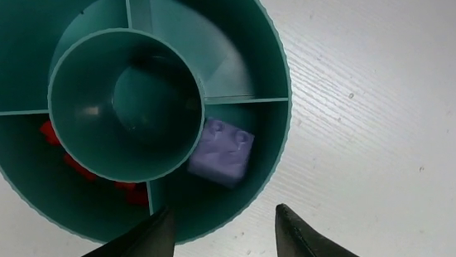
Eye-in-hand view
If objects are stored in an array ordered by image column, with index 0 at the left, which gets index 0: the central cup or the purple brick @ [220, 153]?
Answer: the central cup
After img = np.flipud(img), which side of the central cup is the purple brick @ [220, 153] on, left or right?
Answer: right
